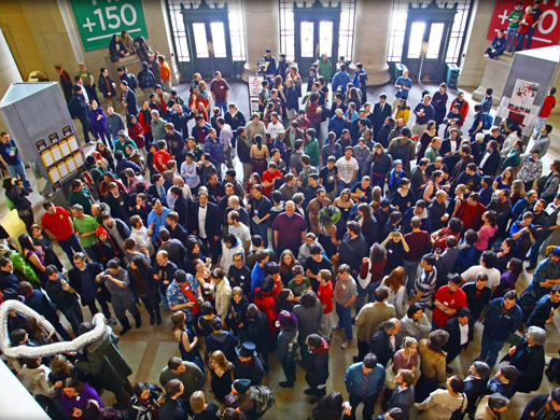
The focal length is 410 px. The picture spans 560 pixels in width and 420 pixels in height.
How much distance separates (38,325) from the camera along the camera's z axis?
514 cm

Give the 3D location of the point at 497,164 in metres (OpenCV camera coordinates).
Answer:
(4.53, -0.95, 8.16)

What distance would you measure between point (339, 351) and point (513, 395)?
239cm

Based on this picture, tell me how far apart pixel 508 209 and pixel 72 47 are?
1429cm

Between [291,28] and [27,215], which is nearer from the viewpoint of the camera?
[27,215]

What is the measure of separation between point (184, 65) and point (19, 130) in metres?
10.6

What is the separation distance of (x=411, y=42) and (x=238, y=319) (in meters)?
15.2

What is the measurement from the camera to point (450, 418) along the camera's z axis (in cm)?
413

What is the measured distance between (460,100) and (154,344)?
8.69m

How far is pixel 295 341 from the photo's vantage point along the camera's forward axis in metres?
5.07

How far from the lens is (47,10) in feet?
45.2

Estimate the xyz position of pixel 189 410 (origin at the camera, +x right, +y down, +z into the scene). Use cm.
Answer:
(-109, 243, 504)

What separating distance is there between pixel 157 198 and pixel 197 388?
3402mm

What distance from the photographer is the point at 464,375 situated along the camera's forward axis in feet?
18.6

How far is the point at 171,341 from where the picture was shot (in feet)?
21.3

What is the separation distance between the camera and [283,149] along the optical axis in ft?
28.6

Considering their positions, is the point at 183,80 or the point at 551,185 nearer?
the point at 551,185

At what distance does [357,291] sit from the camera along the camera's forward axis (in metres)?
5.92

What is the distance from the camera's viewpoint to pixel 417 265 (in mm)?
6403

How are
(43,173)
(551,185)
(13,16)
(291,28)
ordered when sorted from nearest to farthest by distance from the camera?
1. (551,185)
2. (43,173)
3. (13,16)
4. (291,28)

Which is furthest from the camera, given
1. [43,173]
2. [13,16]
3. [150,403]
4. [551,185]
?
[13,16]

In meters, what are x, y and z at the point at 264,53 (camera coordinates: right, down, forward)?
(-0.58, -6.17, 16.15)

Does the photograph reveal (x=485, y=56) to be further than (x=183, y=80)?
No
